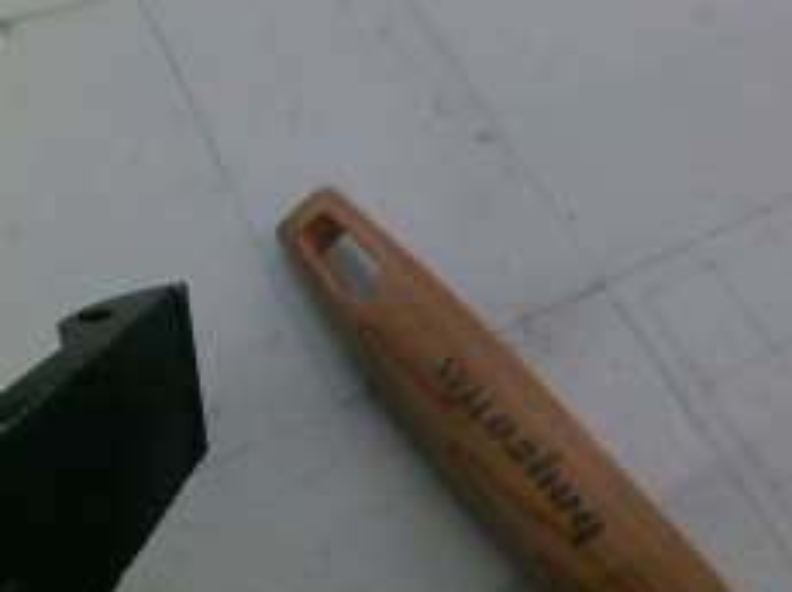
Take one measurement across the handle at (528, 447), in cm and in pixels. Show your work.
Actual span: about 2.3 cm
Opposite edges: (469, 502), (566, 414)
Span in pixels = sqrt((566 - 469)^2 + (502 - 414)^2) = 131 px
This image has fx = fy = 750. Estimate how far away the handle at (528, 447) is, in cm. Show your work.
Depth = focal length * actual span / span in pixels = 750 * 2.3 / 131 = 13.2 cm
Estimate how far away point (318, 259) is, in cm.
15.2
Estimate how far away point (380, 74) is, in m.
0.189
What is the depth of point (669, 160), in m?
0.188
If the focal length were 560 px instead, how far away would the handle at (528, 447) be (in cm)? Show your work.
Depth = focal length * actual span / span in pixels = 560 * 2.3 / 131 = 9.8 cm
